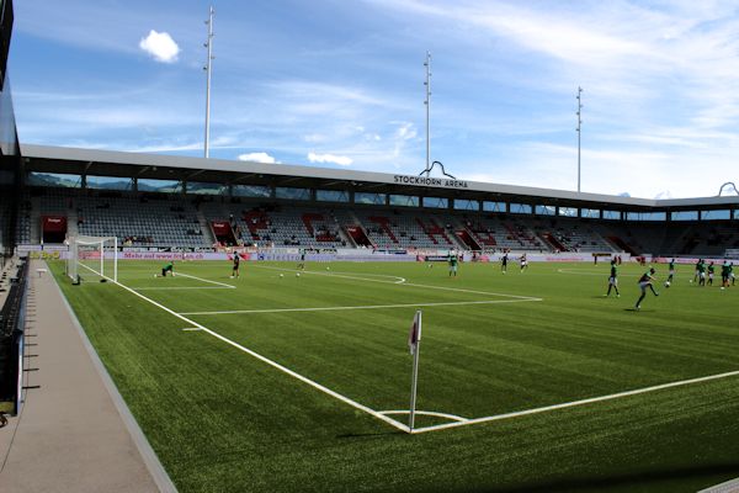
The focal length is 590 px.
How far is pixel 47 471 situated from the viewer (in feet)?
19.0

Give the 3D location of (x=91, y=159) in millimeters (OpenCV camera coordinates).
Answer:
(-25961, -8116, 55281)

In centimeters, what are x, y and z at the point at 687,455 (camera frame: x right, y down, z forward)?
(358, 235, 666)

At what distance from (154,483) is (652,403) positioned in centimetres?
706

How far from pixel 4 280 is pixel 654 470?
24.0 m

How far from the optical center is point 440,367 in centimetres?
1114

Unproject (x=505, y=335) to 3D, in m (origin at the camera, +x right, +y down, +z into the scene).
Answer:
(3.45, 2.26, 15.00)

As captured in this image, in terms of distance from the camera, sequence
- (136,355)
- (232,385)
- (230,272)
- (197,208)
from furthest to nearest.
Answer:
(197,208) > (230,272) > (136,355) > (232,385)

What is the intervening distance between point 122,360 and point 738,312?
2057 cm

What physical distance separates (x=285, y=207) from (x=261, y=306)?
56841 millimetres

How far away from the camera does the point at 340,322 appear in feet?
55.5

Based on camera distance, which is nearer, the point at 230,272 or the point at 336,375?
the point at 336,375

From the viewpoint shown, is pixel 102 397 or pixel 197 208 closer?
pixel 102 397

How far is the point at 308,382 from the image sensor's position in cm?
977

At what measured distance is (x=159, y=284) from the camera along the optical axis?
2902 centimetres

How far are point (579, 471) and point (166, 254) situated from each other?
5626cm

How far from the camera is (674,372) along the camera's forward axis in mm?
10984

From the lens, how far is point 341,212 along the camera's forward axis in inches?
3105

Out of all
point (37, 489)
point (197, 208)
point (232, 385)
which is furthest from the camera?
point (197, 208)

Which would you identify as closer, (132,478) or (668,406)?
(132,478)

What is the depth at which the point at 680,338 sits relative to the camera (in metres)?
15.1

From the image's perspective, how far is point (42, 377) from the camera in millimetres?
9523

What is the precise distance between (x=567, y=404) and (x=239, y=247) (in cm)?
5755
